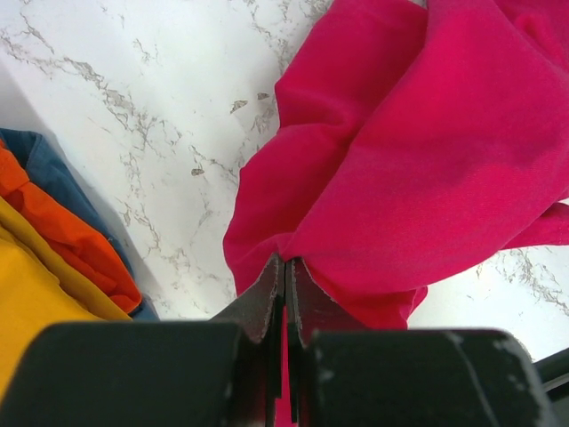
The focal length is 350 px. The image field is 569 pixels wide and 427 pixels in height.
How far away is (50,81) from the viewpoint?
0.277 metres

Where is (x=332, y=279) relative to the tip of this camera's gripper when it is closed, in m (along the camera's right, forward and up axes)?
(0.021, 0.011, -0.011)

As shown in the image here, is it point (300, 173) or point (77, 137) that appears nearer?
point (300, 173)

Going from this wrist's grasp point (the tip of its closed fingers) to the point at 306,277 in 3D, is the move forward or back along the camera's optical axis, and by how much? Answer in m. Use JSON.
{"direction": "back", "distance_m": 0.040}

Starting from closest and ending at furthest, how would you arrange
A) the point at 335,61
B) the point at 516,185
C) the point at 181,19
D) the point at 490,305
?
the point at 516,185 < the point at 335,61 < the point at 181,19 < the point at 490,305

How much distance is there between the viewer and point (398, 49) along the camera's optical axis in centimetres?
22.9

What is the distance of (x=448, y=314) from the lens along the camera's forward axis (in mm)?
291

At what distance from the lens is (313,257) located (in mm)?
148

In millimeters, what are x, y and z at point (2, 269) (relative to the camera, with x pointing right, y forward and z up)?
(-180, 216, -34)

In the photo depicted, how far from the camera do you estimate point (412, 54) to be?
0.739 ft

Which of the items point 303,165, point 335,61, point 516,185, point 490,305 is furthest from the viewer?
point 490,305

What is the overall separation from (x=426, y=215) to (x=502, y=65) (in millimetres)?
98

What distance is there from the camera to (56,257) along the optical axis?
0.775ft

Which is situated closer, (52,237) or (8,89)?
(52,237)

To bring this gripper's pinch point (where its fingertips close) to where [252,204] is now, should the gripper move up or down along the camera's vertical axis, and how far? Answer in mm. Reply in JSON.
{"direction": "up", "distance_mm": 25}

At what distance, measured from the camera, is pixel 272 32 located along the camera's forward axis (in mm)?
264

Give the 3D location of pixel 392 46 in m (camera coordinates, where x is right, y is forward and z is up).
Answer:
(0.068, 0.230, 0.112)

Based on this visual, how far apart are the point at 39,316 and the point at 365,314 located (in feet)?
0.662

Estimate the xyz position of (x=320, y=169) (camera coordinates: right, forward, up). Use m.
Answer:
(0.018, 0.204, 0.027)

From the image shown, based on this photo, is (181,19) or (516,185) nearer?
(516,185)

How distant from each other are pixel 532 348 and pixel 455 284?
8.9 centimetres

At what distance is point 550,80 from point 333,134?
0.113 meters

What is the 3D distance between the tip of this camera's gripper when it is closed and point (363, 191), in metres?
0.046

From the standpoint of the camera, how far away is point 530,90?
17.6 centimetres

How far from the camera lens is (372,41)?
0.758 ft

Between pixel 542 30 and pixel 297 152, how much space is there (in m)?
0.171

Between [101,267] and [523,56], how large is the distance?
304 millimetres
